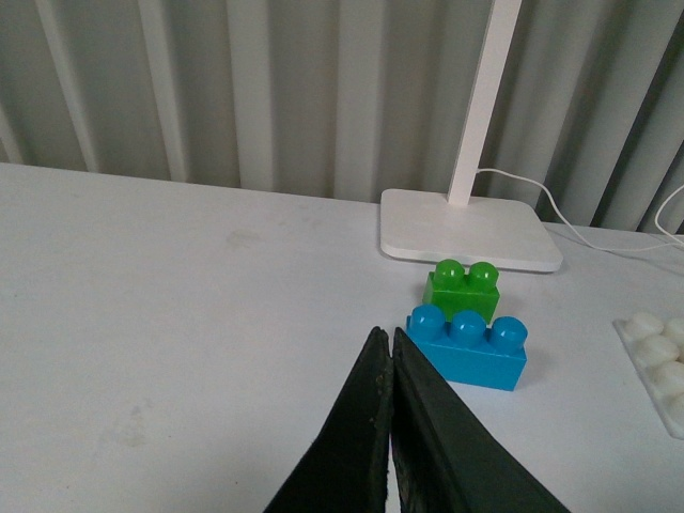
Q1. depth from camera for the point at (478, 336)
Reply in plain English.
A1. Relative to the camera, the point at (478, 336) sits at a depth of 12.9 inches.

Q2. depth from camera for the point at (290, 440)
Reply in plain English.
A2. Relative to the camera, the point at (290, 440) sits at a depth of 11.9 inches.

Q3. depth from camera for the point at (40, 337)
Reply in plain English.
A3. Relative to the camera, the point at (40, 337) sits at a depth of 14.7 inches.

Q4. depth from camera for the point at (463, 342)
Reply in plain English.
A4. Relative to the camera, the point at (463, 342) sits at a depth of 13.0 inches.

